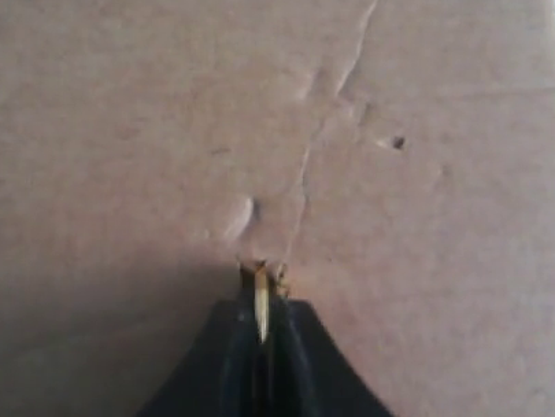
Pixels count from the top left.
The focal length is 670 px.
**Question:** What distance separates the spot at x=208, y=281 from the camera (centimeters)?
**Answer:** Roughly 13.1 cm.

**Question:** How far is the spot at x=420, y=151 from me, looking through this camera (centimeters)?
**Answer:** Roughly 13.7 cm.

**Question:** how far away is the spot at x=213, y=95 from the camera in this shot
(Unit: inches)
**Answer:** Roughly 5.4 in.

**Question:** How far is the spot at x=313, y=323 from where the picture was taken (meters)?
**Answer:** Roughly 0.107 m.

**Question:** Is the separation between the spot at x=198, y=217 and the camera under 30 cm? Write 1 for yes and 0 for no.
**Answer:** 1

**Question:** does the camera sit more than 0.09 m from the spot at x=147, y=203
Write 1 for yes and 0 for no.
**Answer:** 1

